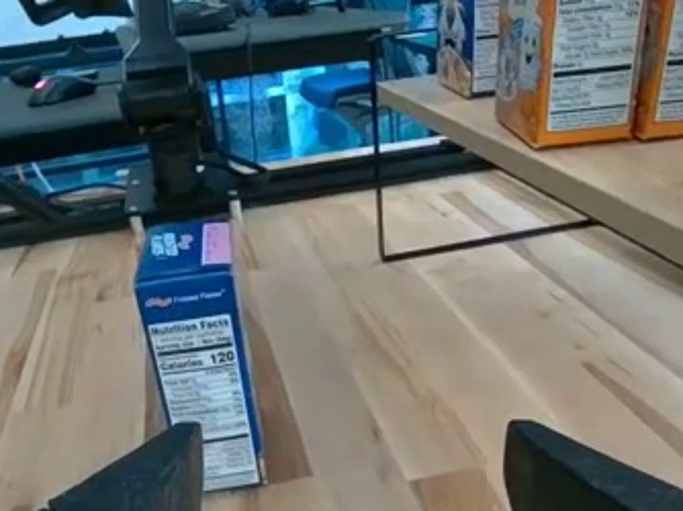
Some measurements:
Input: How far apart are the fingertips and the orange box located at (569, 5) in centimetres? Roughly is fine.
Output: 24 centimetres
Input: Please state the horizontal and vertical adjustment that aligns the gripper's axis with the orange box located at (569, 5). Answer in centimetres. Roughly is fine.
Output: 10 centimetres to the right / 9 centimetres up
